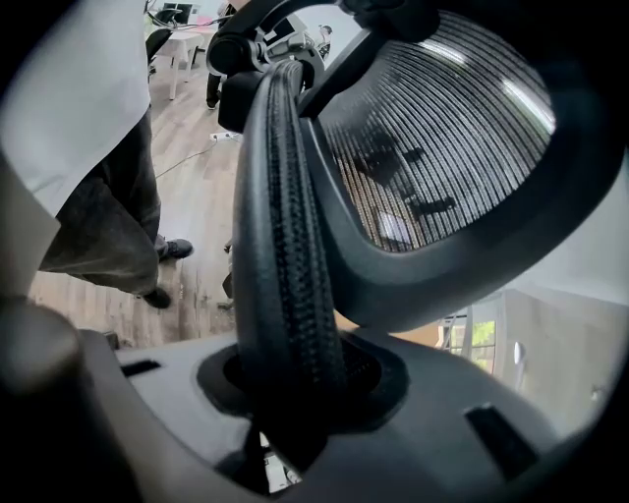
closer to viewer the spot at x=196, y=286 vs the spot at x=235, y=141 ... the spot at x=196, y=286
closer to viewer the spot at x=227, y=329 vs the spot at x=232, y=179 ... the spot at x=227, y=329
closer to viewer the spot at x=219, y=129 vs the spot at x=180, y=172 ... the spot at x=180, y=172
the spot at x=223, y=248 observed depth ... 958 millimeters
d(the spot at x=232, y=179, the spot at x=227, y=329) ... 1176 millimeters
measured distance the spot at x=196, y=286 to the spot at x=223, y=248 ... 316 millimeters
